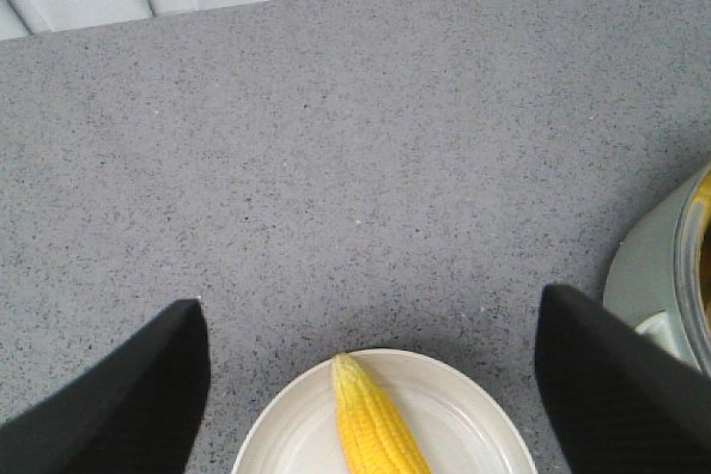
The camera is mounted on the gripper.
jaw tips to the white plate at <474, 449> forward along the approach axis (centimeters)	20
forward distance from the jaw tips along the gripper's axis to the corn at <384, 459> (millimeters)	171
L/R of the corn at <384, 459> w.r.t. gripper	right
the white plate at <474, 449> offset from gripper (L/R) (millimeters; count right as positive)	74
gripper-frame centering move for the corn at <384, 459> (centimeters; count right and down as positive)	1, 22
